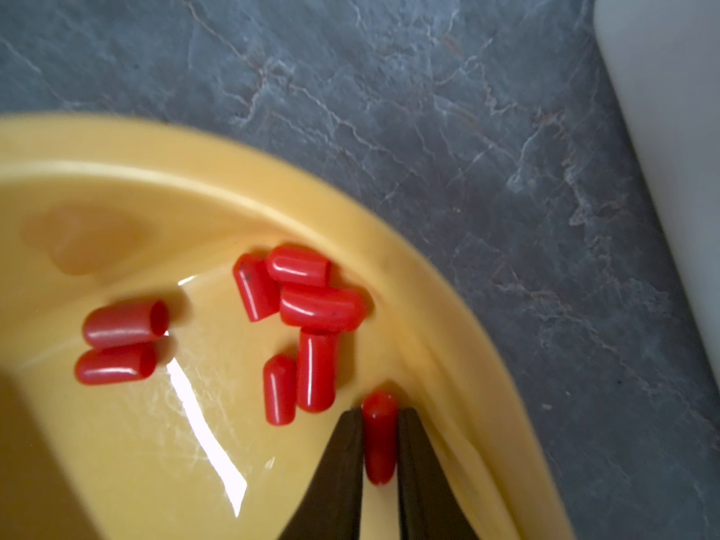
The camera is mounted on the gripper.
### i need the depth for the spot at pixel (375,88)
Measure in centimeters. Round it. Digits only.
9

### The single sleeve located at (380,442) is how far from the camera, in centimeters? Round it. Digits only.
9

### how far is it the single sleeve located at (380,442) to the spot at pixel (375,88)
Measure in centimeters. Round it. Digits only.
10

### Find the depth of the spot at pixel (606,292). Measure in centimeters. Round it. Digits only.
10

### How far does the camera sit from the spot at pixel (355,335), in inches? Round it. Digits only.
4

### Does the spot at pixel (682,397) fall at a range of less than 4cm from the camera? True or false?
False.

